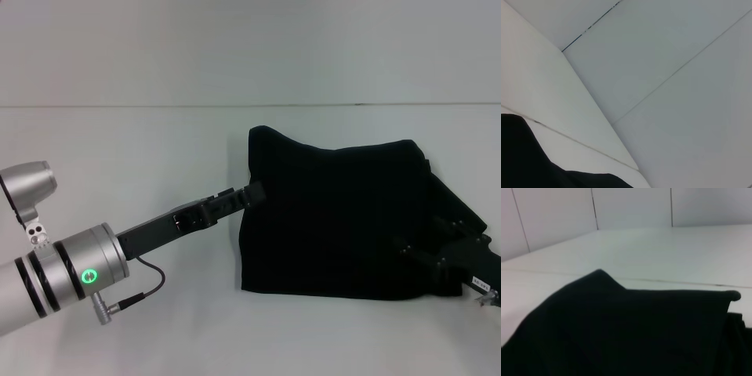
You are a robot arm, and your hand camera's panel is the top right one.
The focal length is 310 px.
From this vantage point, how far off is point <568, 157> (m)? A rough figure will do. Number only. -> 0.49
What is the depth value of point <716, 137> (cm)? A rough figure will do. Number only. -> 81
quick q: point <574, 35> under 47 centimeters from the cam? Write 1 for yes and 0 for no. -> 0
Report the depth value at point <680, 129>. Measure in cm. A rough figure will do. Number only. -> 85
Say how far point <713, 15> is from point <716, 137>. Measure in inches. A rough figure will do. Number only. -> 14
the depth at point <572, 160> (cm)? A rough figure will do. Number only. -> 50
